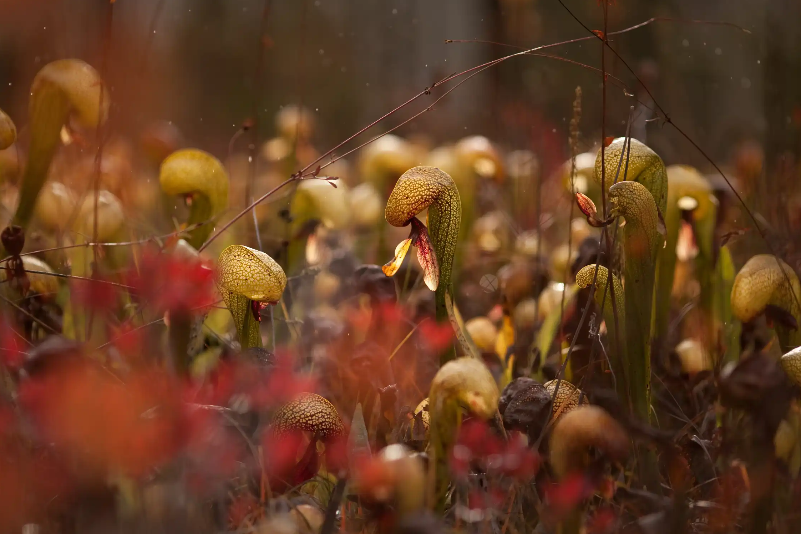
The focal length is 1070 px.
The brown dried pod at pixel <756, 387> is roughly 4 cm across.
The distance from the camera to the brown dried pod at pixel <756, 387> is 62 cm.
